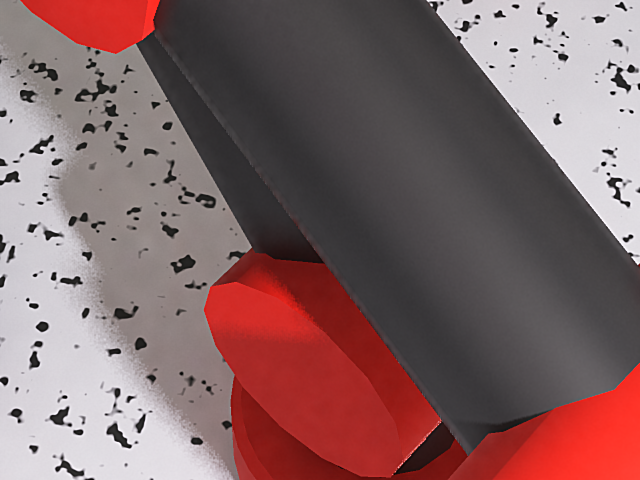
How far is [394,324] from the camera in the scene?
424mm

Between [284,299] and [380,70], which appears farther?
[284,299]

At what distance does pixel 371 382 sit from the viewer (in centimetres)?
50.1

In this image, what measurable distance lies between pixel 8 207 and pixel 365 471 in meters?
0.230

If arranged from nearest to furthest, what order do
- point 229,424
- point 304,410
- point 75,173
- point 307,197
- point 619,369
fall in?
point 619,369, point 307,197, point 304,410, point 229,424, point 75,173

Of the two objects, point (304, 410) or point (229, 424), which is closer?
point (304, 410)

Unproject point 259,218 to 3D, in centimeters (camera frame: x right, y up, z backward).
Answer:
(-1.8, 0.7, -51.2)

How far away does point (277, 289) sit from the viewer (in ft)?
1.671

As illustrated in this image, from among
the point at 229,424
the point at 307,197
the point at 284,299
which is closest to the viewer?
the point at 307,197

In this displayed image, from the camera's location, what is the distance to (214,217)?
0.703 m

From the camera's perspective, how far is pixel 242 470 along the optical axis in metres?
0.617

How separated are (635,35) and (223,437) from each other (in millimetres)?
272

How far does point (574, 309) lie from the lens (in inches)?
15.95

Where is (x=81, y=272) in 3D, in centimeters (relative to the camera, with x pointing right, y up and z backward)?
(-9.7, -1.3, -68.7)

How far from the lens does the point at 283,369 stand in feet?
1.769

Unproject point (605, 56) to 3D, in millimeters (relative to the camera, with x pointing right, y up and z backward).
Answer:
(128, 82, -755)

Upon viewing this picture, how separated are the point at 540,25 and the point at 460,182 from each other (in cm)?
36.7

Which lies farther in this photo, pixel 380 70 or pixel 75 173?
pixel 75 173

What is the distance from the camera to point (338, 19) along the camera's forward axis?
1.394 ft

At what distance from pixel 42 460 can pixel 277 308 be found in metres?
0.170

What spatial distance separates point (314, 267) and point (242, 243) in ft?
0.609

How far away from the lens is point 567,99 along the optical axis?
2.431 ft

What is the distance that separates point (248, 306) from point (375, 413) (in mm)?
52
